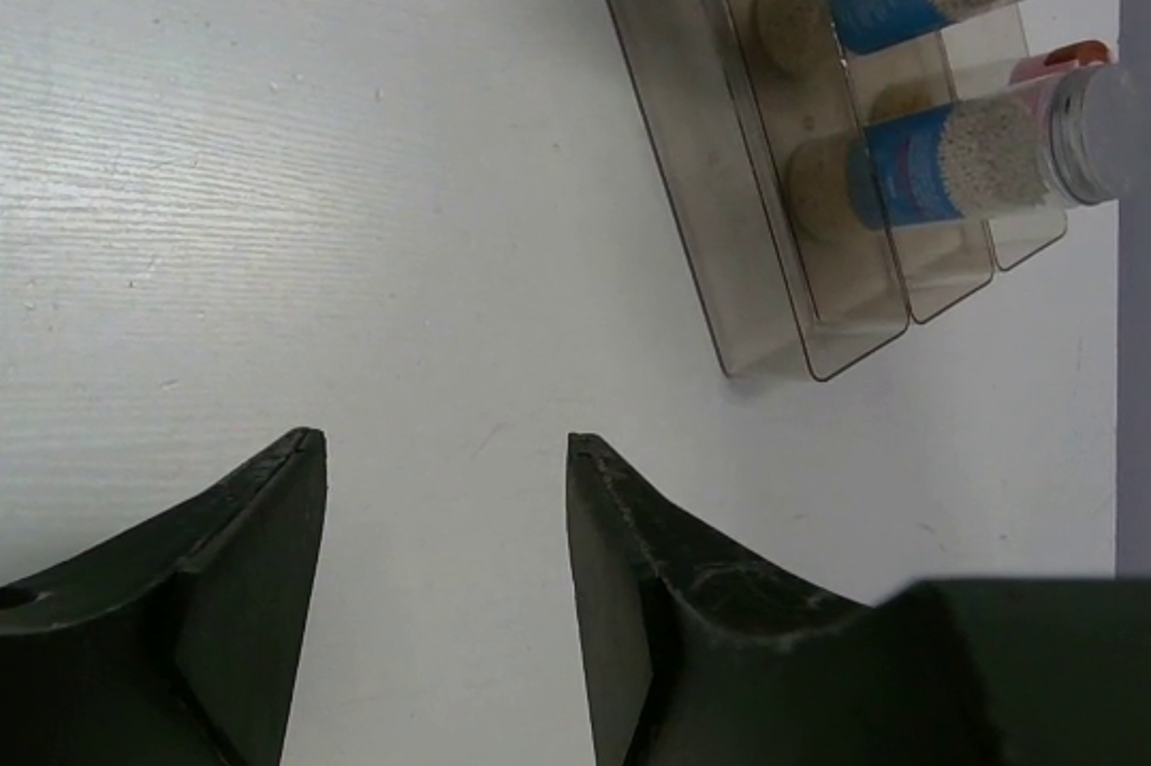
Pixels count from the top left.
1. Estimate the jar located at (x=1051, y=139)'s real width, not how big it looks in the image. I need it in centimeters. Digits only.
5
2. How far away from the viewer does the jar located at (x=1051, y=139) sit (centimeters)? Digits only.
35
